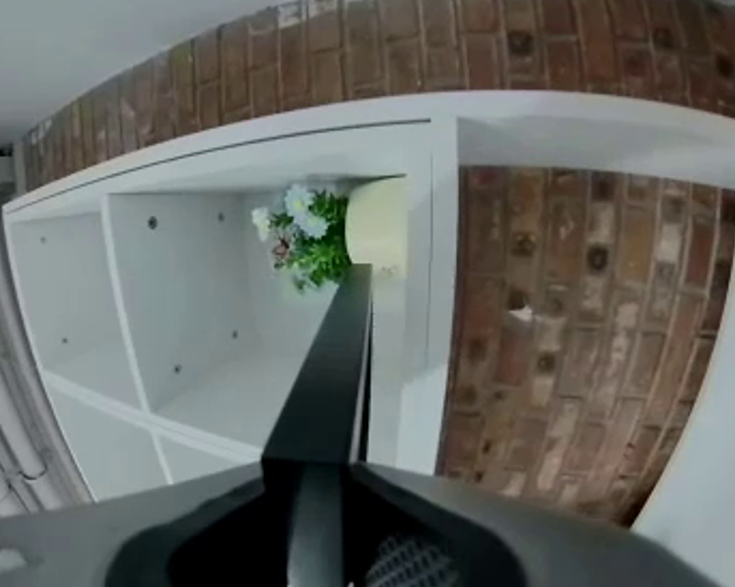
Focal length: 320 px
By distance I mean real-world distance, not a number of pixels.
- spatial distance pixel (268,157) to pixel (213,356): 342 mm
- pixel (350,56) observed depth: 478 mm
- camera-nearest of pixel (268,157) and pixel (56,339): pixel (268,157)
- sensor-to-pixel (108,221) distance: 277 mm
